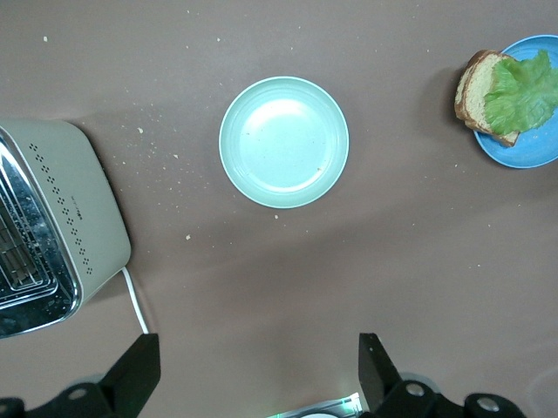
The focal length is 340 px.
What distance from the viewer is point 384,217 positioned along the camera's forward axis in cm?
57.5

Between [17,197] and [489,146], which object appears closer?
[17,197]

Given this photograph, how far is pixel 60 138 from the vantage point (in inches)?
17.17

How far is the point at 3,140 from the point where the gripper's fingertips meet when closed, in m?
0.361

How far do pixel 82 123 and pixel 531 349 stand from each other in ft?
2.951

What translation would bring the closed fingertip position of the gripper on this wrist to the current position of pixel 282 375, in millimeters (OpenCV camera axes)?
(11, 247, 473)

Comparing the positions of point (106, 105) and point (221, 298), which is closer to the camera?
point (106, 105)

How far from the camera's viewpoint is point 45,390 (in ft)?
2.023

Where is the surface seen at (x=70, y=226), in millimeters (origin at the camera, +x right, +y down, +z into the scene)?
(-252, 17, 399)

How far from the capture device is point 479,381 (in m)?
0.663

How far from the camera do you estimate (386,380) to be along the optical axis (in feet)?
0.372

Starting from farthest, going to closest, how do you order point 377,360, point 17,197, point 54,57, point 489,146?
point 489,146 → point 54,57 → point 17,197 → point 377,360

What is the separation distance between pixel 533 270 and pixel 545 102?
0.303m

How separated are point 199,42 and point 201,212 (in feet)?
0.853

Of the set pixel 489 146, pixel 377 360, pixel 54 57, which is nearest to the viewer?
pixel 377 360

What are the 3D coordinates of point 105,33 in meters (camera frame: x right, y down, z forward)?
(-0.256, -0.261, 0.486)

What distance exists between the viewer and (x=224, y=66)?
1.659 ft

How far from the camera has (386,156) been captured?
1.807 ft

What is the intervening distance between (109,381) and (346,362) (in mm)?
599

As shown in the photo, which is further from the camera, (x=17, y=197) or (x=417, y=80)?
(x=417, y=80)

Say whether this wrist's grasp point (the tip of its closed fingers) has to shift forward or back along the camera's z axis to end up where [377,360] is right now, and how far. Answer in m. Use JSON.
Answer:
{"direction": "back", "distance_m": 0.041}

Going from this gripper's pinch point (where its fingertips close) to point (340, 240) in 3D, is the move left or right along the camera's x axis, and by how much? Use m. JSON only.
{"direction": "right", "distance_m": 0.111}

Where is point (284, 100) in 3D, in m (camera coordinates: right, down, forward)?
(0.004, -0.171, 0.514)

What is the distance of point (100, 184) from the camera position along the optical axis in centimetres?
49.9

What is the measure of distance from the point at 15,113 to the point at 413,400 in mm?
633

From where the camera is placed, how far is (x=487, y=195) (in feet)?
1.888

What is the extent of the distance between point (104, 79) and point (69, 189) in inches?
7.49
